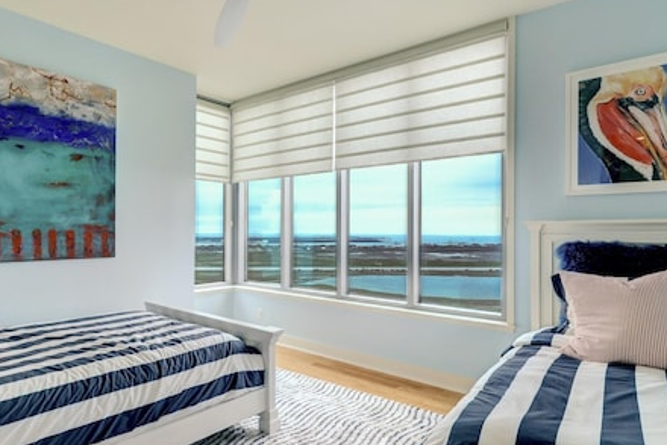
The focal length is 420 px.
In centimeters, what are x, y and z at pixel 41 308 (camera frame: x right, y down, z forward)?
(-196, 57, 282)

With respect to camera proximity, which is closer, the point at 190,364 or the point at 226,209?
the point at 190,364

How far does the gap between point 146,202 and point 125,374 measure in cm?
186

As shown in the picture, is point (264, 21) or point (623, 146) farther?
point (264, 21)

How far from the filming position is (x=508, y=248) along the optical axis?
2741mm

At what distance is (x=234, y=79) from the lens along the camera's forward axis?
3.87 meters

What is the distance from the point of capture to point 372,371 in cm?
338

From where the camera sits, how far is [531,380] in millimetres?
1433

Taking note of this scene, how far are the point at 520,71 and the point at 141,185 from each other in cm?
294

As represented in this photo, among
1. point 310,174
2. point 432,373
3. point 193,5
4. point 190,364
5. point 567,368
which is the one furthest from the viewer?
point 310,174

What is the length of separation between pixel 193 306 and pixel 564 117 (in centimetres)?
333

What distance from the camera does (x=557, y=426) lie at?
3.59ft

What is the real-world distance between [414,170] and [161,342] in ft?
7.19

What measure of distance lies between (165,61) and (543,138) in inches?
117

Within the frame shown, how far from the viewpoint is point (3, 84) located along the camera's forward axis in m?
2.63

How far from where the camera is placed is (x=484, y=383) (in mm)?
1458

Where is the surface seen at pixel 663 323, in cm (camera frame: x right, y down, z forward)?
(125, 38, 158)

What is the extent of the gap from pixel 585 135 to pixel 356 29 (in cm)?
161

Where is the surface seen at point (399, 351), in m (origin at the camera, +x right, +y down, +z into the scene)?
(0.51, 1.01, 3.27)

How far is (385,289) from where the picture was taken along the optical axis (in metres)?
3.54

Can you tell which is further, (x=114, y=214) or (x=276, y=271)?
(x=276, y=271)

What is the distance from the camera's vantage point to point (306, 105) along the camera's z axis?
3.86 m

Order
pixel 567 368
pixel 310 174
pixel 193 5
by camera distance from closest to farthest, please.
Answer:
pixel 567 368 < pixel 193 5 < pixel 310 174
